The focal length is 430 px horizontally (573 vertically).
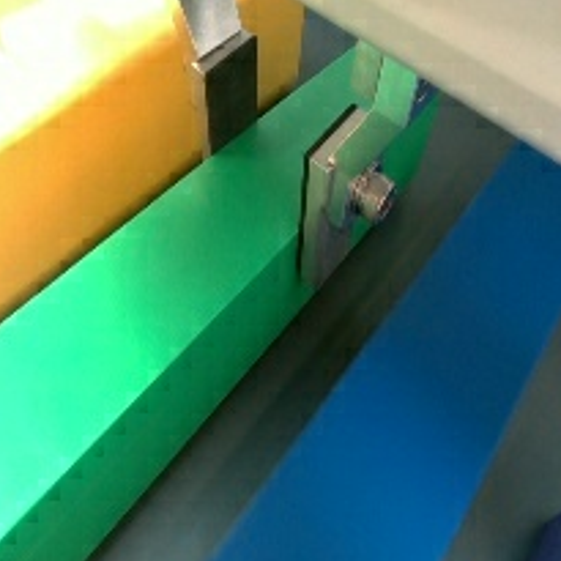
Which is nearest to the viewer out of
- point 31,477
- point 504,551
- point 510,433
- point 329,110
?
point 31,477

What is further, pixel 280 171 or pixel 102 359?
pixel 280 171

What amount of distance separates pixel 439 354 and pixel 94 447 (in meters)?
0.096

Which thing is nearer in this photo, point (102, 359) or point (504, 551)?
point (102, 359)

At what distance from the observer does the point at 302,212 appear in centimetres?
13.9

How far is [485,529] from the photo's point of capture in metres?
0.138

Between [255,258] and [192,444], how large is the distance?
0.171 feet

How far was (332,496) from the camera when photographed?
101 mm

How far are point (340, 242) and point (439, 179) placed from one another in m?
0.096

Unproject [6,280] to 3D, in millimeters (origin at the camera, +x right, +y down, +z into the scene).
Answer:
(-100, 0, 148)

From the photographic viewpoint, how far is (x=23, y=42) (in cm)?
15.6

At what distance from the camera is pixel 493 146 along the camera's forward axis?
0.240 metres

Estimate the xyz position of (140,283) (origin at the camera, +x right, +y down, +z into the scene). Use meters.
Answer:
(-0.043, 0.001, 0.127)

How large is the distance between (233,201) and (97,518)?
3.45 inches

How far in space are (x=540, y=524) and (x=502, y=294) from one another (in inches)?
2.29

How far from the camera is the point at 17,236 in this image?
0.144 metres

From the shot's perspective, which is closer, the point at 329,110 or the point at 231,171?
the point at 231,171

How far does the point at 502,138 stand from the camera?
0.245m

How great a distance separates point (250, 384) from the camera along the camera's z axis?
155 millimetres

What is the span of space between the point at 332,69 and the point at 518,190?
8.7 cm

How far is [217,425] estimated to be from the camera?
0.479ft

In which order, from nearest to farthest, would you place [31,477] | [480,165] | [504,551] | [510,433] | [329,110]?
[31,477] → [504,551] → [510,433] → [329,110] → [480,165]

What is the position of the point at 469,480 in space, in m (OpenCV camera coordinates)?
(0.046, 0.037, 0.107)
